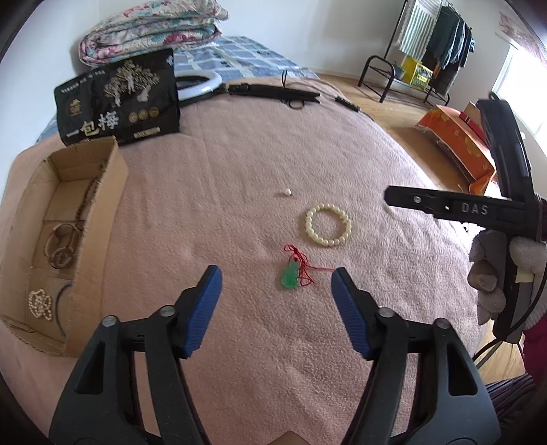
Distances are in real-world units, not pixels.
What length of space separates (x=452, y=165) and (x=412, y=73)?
3.318ft

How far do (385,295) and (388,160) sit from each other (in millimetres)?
274

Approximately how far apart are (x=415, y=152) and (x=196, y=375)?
58.14 inches

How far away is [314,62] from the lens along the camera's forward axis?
4.984ft

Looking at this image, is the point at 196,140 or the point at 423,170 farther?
the point at 423,170

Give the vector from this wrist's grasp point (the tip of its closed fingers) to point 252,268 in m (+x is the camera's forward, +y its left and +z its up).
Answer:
(0.079, 0.022, -0.019)

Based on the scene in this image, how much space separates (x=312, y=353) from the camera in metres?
0.17

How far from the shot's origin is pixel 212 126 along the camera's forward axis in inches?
13.29

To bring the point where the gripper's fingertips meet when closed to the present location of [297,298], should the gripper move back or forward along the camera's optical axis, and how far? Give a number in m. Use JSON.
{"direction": "forward", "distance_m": 0.069}

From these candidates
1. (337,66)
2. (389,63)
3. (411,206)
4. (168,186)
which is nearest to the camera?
(411,206)

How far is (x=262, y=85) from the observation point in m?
0.41

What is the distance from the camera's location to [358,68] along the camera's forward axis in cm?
168.1

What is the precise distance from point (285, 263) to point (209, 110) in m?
0.33

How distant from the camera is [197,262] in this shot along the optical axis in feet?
0.67

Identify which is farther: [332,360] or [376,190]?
[376,190]

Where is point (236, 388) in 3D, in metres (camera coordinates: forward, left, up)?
(0.140, 0.034, -0.156)

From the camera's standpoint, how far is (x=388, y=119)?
1.29m

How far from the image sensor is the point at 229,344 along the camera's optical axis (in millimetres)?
164

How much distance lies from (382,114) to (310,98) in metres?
1.26

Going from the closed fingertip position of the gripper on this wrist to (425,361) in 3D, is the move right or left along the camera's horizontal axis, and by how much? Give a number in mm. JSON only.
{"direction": "right", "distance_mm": 60}

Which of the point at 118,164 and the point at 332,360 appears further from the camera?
the point at 118,164

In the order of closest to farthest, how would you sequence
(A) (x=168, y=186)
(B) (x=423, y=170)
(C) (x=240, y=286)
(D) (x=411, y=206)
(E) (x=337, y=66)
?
(D) (x=411, y=206) < (C) (x=240, y=286) < (A) (x=168, y=186) < (B) (x=423, y=170) < (E) (x=337, y=66)

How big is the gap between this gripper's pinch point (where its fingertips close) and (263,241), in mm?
99

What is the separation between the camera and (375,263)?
23.5cm

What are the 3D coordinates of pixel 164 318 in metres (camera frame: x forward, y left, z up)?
(0.067, 0.043, -0.040)

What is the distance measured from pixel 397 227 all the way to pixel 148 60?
17.97 inches

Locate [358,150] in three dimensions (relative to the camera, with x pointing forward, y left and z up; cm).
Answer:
(36.0, -15.8, 12.2)
